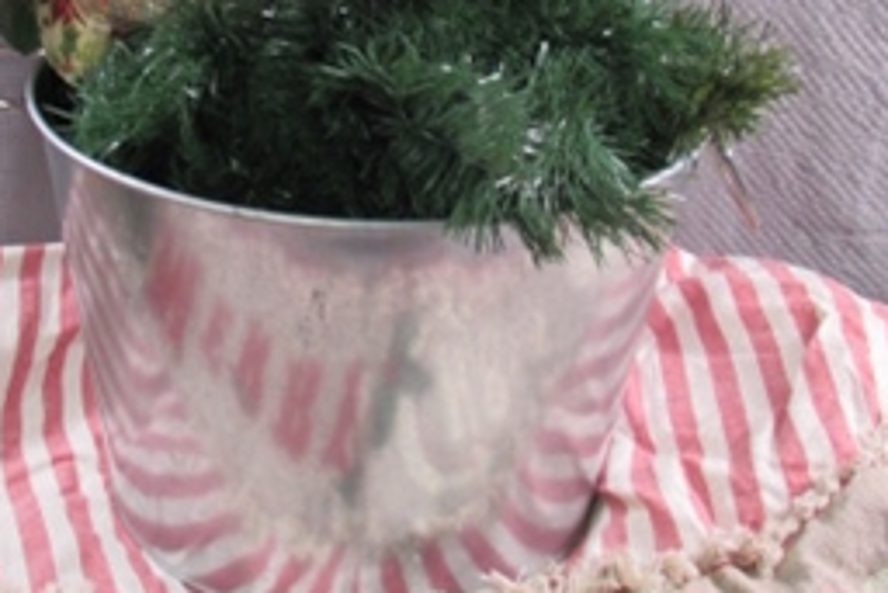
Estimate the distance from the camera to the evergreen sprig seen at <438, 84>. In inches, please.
~36.5 inches
